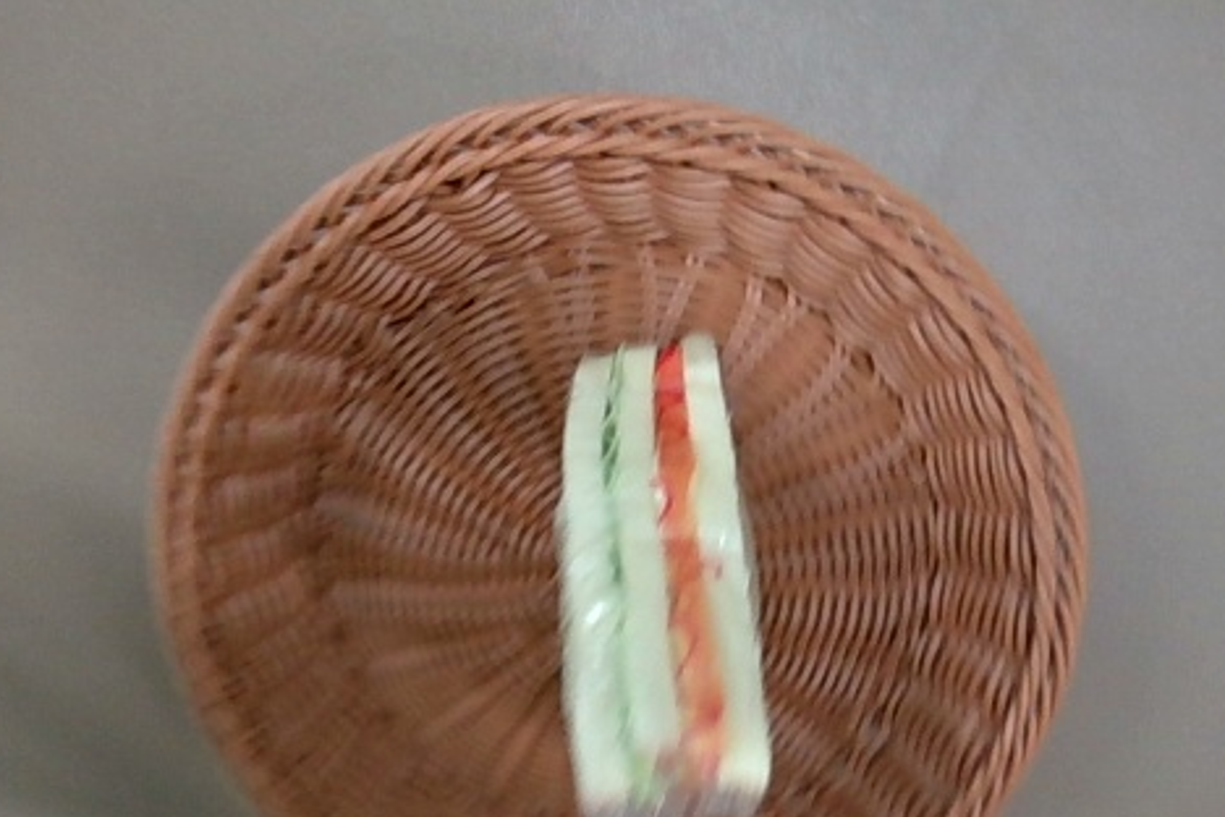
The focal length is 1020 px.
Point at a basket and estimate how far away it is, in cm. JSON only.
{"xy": [359, 467], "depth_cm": 35.8}
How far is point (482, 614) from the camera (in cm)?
37.3
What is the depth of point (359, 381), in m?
0.35
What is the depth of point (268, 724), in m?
0.35
